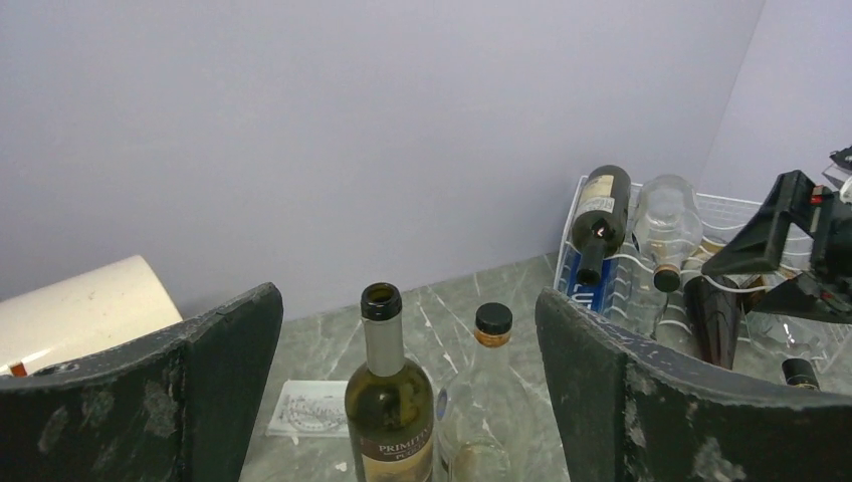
Which direction and how far sideways to align the fingertips with the wine bottle at column 389, row 387 (cm)? No need to be exact. Format: JSON Count right as positive. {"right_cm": -2}
Teleop check — nudging the hand 2 cm forward, would it still be short of the wine bottle at column 389, row 387? Format: JSON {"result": true}
